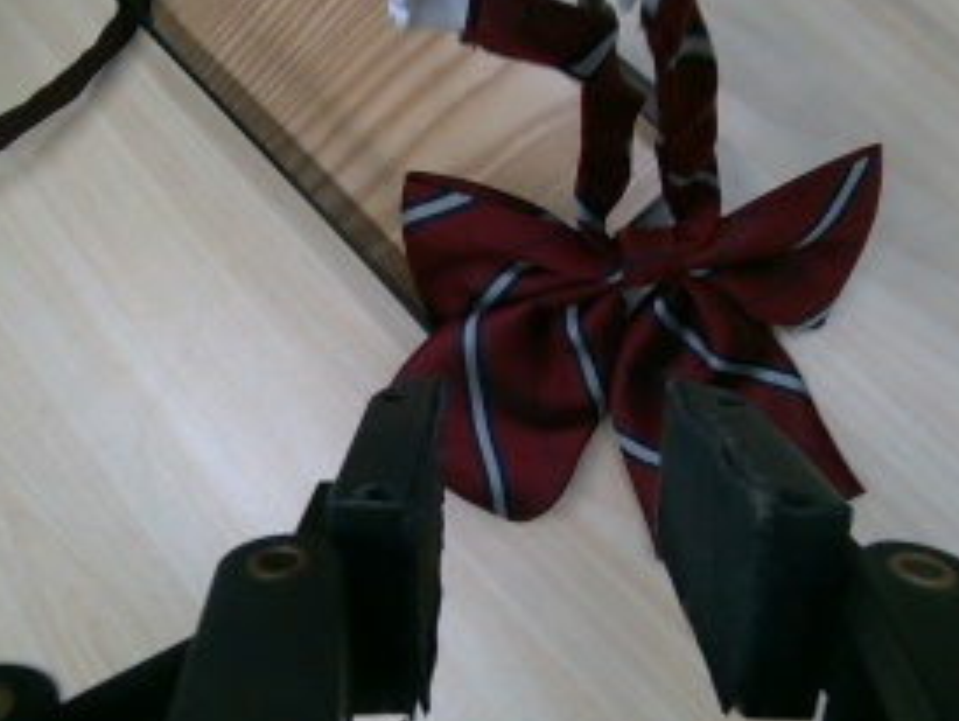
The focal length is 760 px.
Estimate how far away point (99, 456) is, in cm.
27.2
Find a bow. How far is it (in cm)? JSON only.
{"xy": [579, 313], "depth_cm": 22.3}
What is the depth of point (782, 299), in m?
0.22
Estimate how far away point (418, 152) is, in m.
0.26
